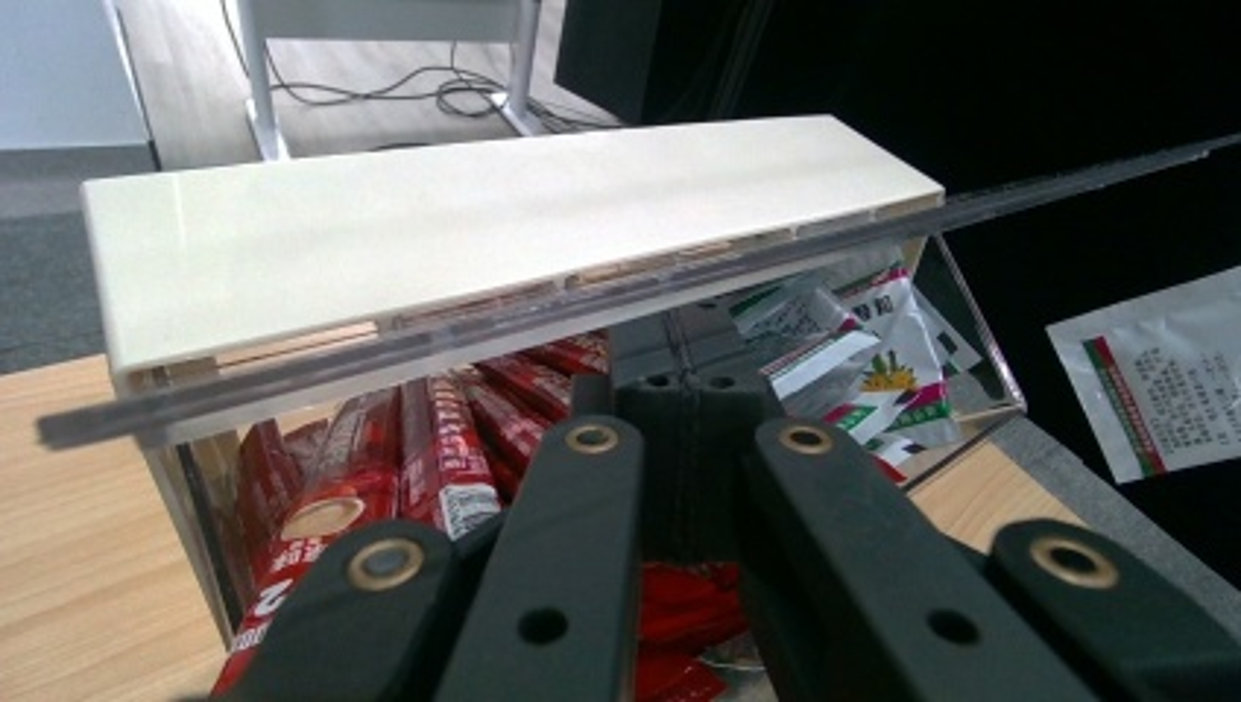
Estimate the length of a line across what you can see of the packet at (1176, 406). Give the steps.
Actual size ~ 6.6 cm
Opposite edges: (1142, 296), (1195, 467)
Size in pixels = sqrt((1195 - 1142)**2 + (467 - 296)**2) = 179 px
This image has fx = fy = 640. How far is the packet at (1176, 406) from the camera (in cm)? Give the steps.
Distance from the camera = focal length * actual size / size in pixels = 640 * 6.6 / 179 = 23.6 cm
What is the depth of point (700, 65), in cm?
167.4
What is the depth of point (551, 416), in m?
0.185
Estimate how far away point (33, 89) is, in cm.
130.2
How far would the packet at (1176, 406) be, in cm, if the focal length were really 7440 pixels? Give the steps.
Distance from the camera = focal length * actual size / size in pixels = 7440 * 6.6 / 179 = 274.3 cm
